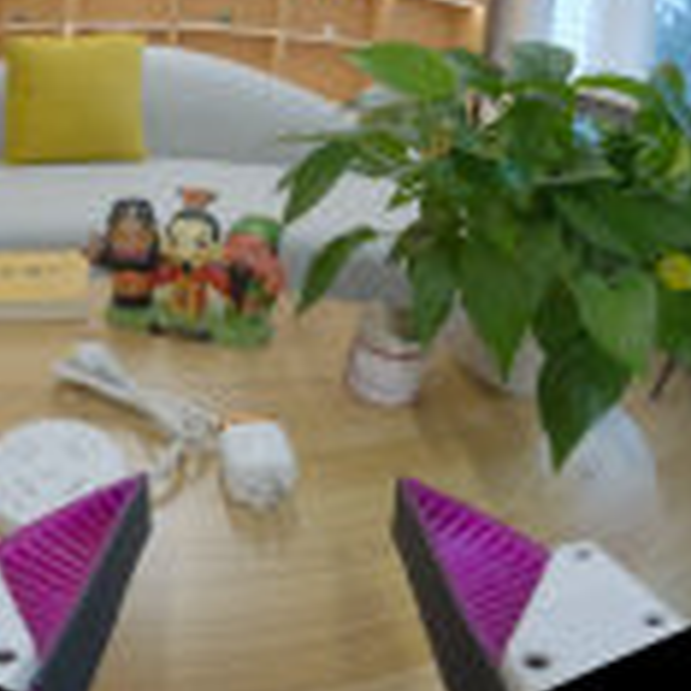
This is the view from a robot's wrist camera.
Which is the more faraway one, the spot at pixel (640,540) or the spot at pixel (504,333)?
1. the spot at pixel (640,540) 2. the spot at pixel (504,333)
=> 1
How far from the camera would you say the spot at pixel (386,516) is?
1. 102 cm 2. 60 cm 3. 174 cm 4. 36 cm
=> 4
Quick one: the spot at pixel (251,8) or the spot at pixel (227,262), which is farther out from the camera?
1. the spot at pixel (227,262) 2. the spot at pixel (251,8)
=> 2
Kindly provide the distance between the spot at pixel (504,333) and the spot at pixel (251,8).
1. 276 cm 2. 138 cm
=> 1
distance camera the spot at pixel (617,8)
1. 341 cm 2. 200 cm
=> 2
I want to know how far the spot at pixel (640,540) is from the spot at pixel (386,516).
1. 70 cm 2. 13 cm 3. 22 cm 4. 40 cm
=> 3
